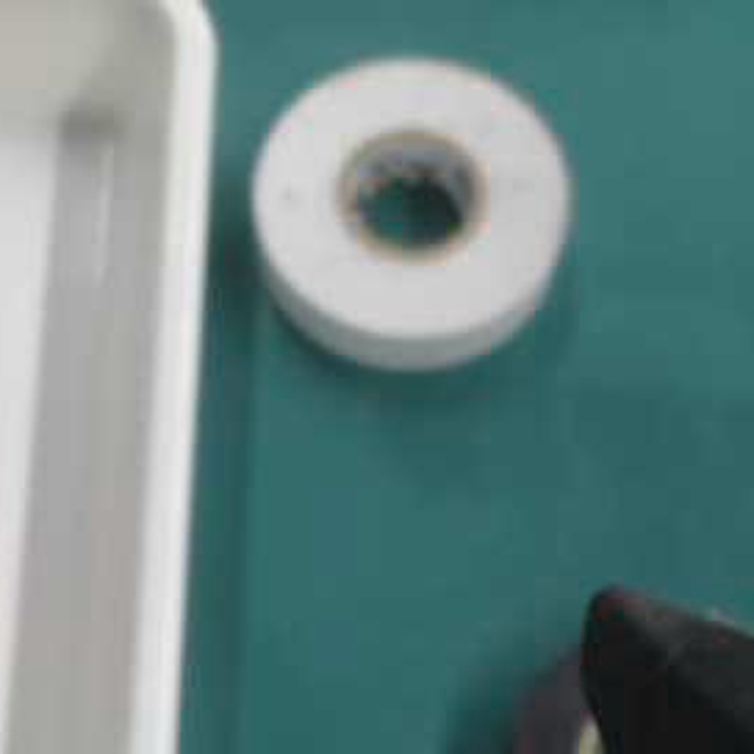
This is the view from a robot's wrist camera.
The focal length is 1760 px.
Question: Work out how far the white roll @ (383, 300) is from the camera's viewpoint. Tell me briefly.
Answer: The white roll @ (383, 300) sits 42.1 cm from the camera.

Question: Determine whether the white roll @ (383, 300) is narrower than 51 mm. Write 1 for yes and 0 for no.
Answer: 0

